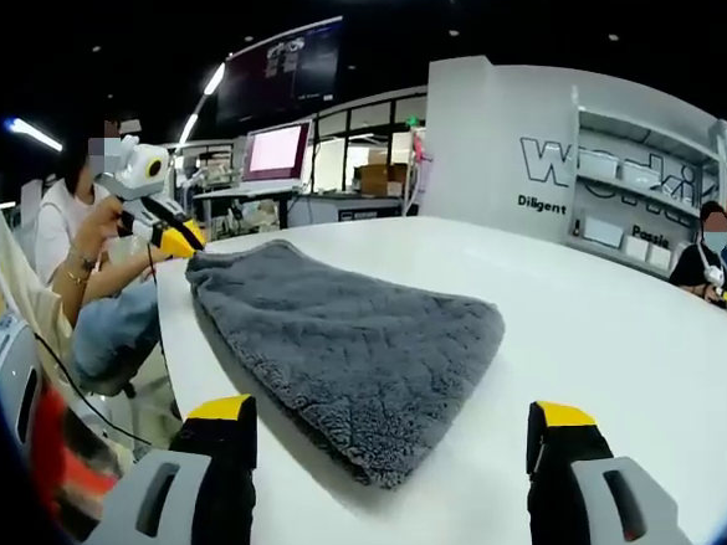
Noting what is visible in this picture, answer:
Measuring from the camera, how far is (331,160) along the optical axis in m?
4.807

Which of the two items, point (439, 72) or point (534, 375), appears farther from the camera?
point (439, 72)

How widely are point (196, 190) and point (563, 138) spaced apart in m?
5.063

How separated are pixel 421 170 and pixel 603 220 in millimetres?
2008

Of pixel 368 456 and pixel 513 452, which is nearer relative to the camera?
pixel 368 456

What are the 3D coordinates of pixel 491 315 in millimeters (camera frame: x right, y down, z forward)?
(100, 34, 187)

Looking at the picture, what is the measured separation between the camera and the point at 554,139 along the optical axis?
186.1cm

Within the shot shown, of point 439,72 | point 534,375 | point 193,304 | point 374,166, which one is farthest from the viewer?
point 374,166

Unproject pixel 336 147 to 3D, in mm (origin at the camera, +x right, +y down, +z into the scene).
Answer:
(-564, -2418, 4652)

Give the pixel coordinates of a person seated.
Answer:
(75, 260)

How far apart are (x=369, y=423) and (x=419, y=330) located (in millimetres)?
92

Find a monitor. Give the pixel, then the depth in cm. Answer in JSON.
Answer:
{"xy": [276, 154], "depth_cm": 88.3}

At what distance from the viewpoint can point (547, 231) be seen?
2.157m

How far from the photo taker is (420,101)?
327.9cm

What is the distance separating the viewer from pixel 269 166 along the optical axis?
2.967 feet

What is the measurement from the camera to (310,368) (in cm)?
13.6

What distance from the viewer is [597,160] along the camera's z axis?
1.426 metres

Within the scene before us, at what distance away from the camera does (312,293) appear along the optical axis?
253 mm

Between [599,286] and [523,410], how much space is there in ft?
1.614
